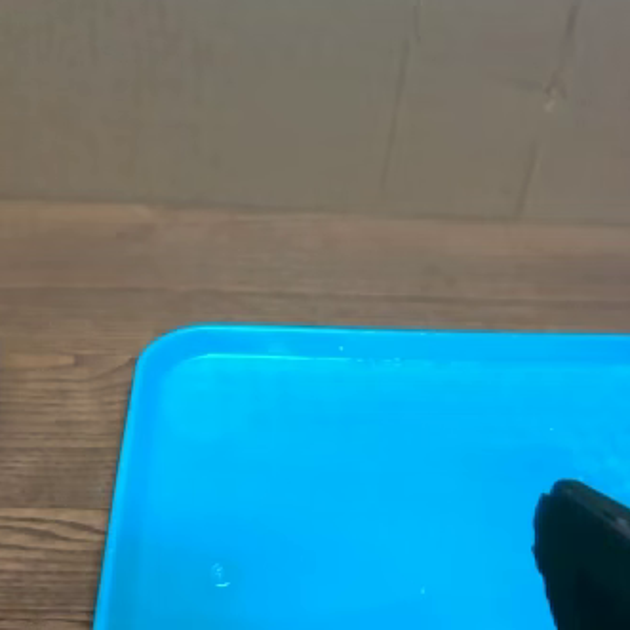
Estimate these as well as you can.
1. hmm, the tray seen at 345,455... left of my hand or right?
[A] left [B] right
B
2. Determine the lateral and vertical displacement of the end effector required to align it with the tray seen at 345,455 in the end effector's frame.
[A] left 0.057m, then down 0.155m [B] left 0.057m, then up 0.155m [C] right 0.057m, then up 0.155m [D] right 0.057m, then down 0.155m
D
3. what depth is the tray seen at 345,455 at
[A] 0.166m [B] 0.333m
B
